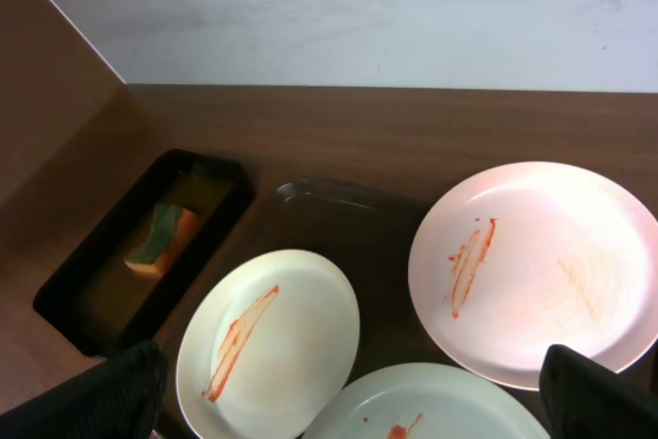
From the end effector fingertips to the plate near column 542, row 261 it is 27.6 centimeters.
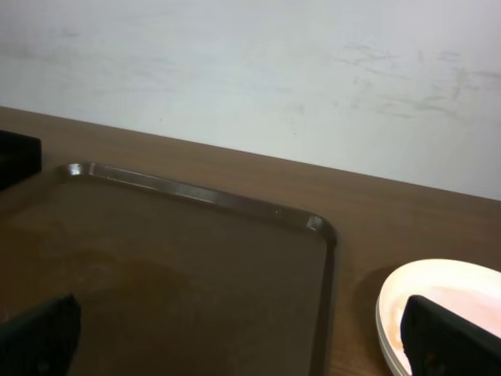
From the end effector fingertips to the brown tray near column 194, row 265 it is 27.2 centimeters.
